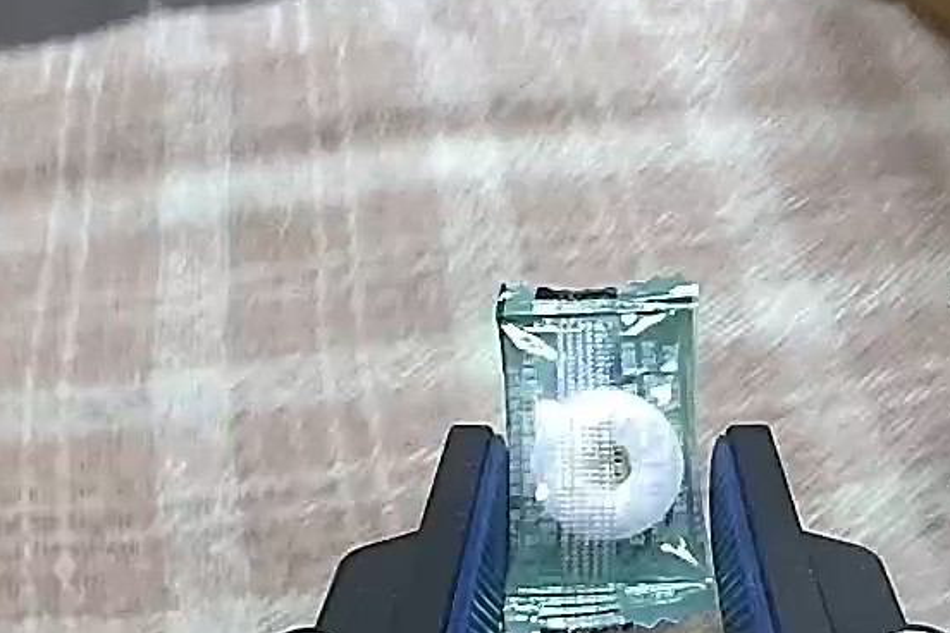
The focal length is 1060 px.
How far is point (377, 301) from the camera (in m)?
0.166
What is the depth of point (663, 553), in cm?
11.9
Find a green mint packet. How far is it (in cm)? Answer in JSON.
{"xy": [606, 528], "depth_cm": 11.8}
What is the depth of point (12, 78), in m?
0.188
